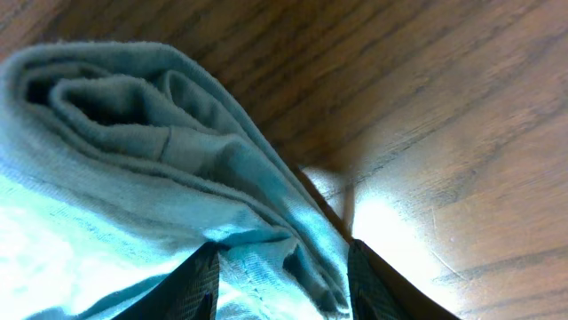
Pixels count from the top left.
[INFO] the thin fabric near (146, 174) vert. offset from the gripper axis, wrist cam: Up: 4 cm
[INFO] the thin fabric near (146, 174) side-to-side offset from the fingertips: Left: 4 cm
